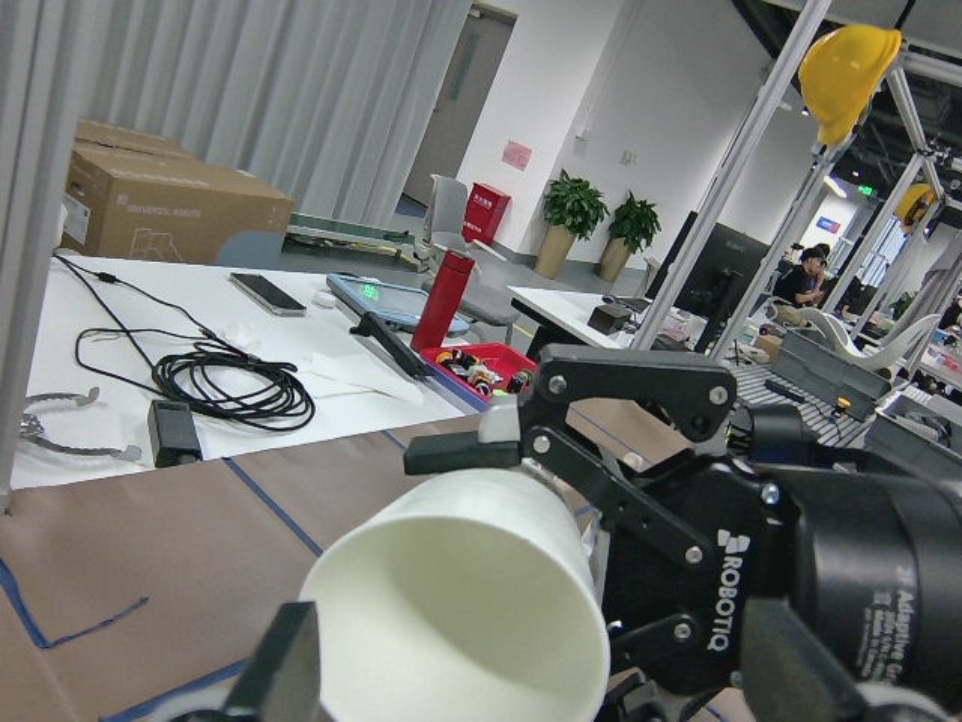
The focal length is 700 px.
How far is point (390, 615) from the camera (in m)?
0.183
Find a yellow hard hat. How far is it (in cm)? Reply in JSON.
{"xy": [844, 66], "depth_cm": 160.2}
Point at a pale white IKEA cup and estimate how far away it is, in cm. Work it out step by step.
Location: (459, 612)
Opposite edges: (301, 595), (592, 595)
Size in pixels = 592 - 301 = 291 px
Real size ≈ 7.2 cm
Distance from the camera = focal length × real size / size in pixels = 700 × 7.2 / 291 = 17.3 cm
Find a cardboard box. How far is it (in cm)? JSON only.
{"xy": [142, 199], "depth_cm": 268.6}
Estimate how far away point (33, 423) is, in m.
0.750
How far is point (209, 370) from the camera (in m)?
1.035
